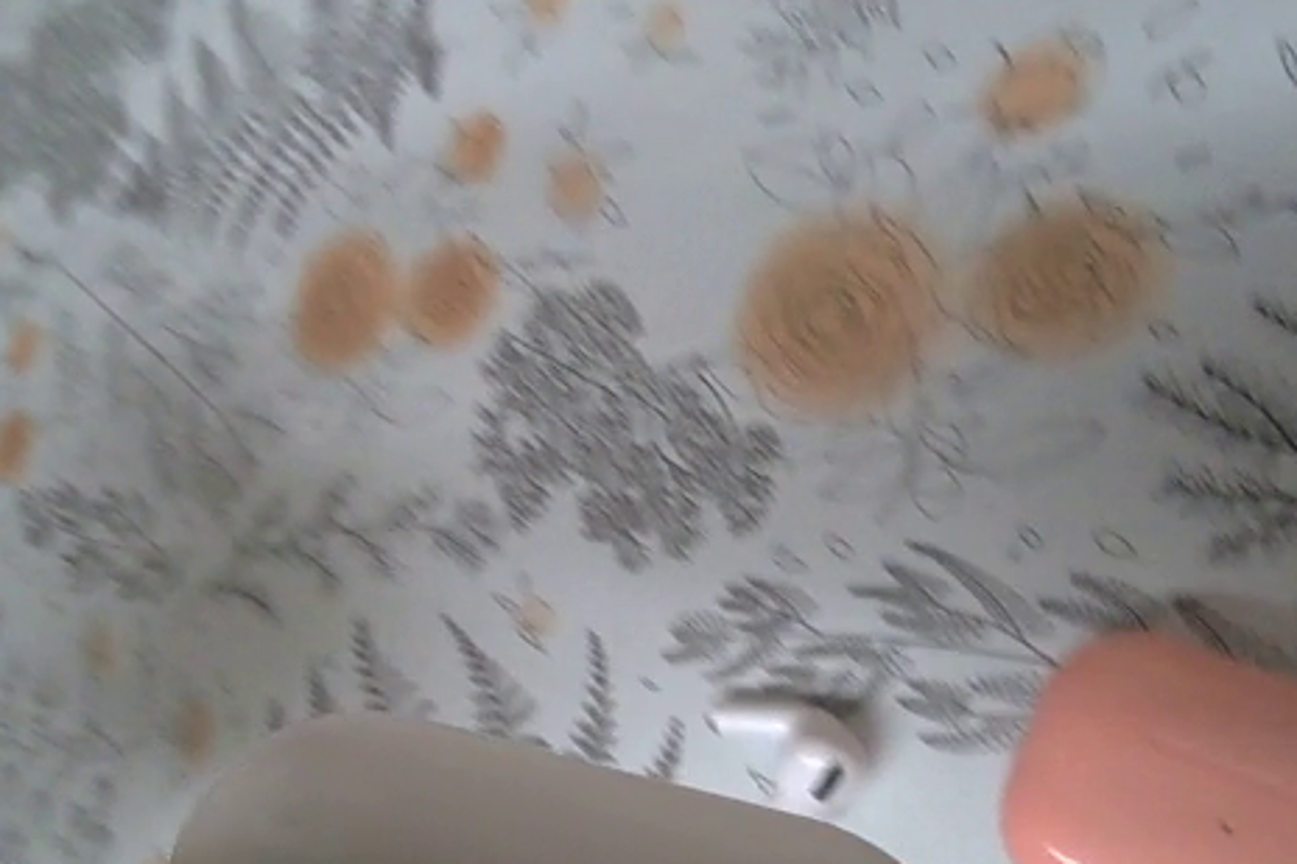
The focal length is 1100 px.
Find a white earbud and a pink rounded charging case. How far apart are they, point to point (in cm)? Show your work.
White earbud: pixel (823, 767), depth ~ 19.5 cm
Pink rounded charging case: pixel (1208, 806), depth ~ 15.1 cm
Gap across the image ~ 4.3 cm
Depth gap = 19.5 - 15.1 = 4.4 cm
Straight-line distance = sqrt(gap across the image**2 + depth gap**2) = sqrt(4.3**2 + 4.4**2) = 6.2 cm
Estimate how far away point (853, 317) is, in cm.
21.6
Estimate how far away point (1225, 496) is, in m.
0.173
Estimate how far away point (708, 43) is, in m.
0.248
